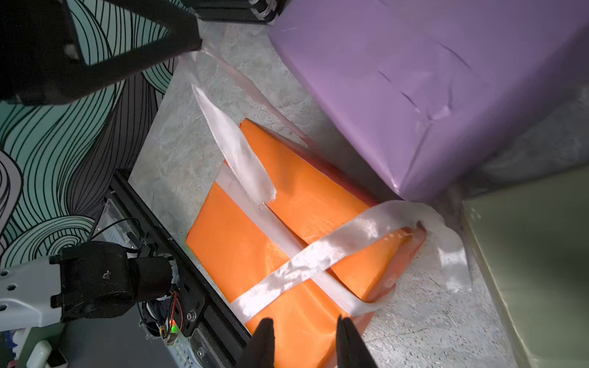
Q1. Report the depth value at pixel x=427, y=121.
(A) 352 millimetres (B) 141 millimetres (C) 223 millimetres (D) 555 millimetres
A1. B

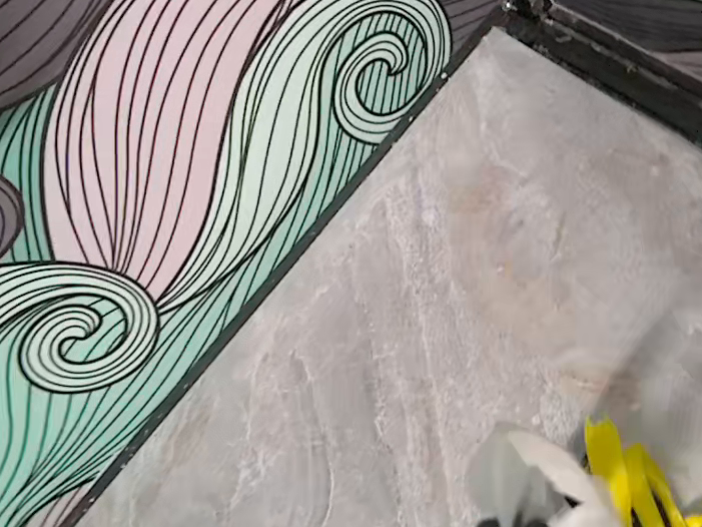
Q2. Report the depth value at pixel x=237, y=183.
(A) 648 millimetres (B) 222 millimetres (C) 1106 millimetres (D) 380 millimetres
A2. A

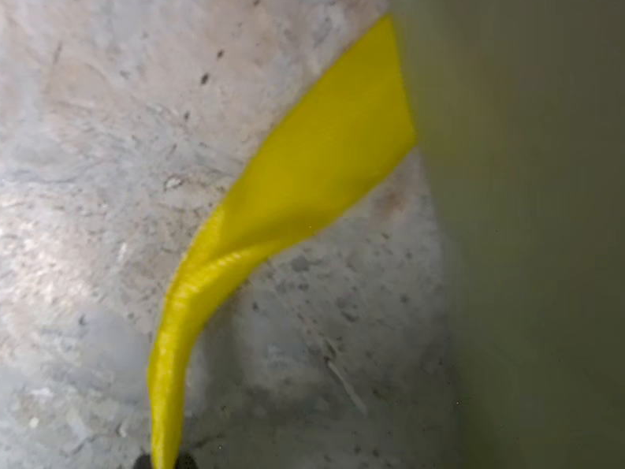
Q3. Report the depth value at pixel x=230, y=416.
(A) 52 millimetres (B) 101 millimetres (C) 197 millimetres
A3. B

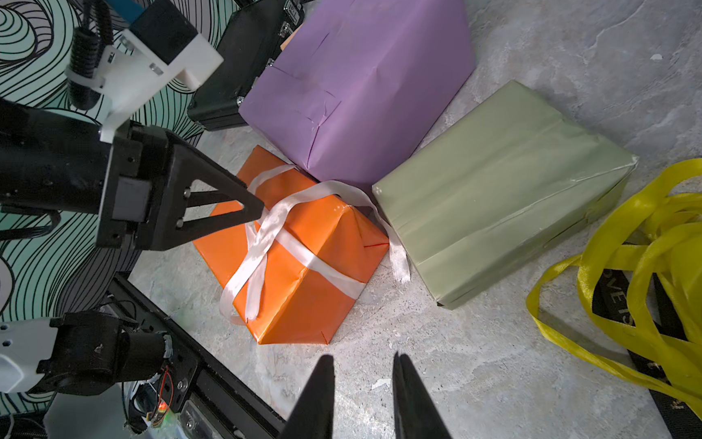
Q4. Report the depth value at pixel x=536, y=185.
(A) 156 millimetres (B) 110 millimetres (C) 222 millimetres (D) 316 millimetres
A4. C

